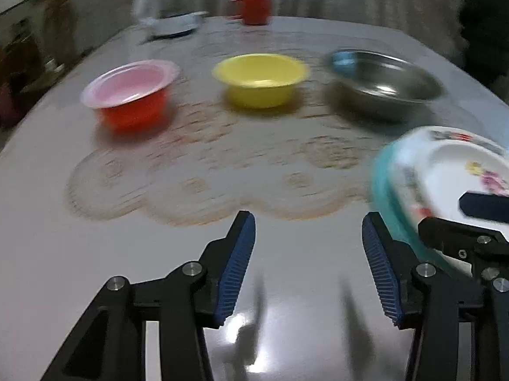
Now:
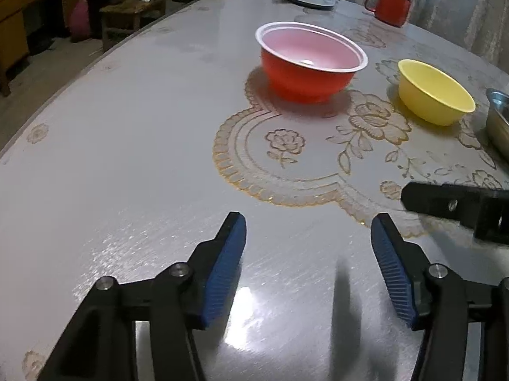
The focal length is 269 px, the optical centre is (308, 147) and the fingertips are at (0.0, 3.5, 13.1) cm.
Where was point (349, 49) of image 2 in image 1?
[157, 73]
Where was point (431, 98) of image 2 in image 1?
[245, 86]
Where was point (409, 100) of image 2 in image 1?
[230, 95]
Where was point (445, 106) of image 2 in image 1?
[264, 87]
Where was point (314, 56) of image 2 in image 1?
[135, 90]
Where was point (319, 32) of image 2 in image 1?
[138, 67]
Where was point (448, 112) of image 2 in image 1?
[271, 92]
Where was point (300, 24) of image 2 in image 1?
[127, 66]
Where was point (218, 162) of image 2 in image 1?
[68, 200]
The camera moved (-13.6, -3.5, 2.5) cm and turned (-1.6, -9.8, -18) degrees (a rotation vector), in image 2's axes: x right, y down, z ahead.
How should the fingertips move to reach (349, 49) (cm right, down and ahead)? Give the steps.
In image 1: (157, 73)
Lens distortion: too large to triangulate
Depth by eye ≈ 28.8 cm
Right of the camera ≈ 4.5 cm
Down from the camera ≈ -11.0 cm
From the fingertips = (right, down, depth) - fingertips = (4.5, -11.0, 28.8) - (0.0, 3.5, 13.1) = (4.5, -14.5, 15.7) cm
Would the fingertips close on that exact spot? no
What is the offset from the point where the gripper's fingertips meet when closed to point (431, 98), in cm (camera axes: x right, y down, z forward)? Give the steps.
In image 1: (245, 86)
Lens distortion: too large to triangulate
Depth by eye ≈ 27.5 cm
Right of the camera ≈ 13.7 cm
Down from the camera ≈ -5.5 cm
From the fingertips = (right, down, depth) - fingertips = (13.7, -5.5, 27.5) - (0.0, 3.5, 13.1) = (13.7, -9.0, 14.4) cm
Would the fingertips close on that exact spot? no
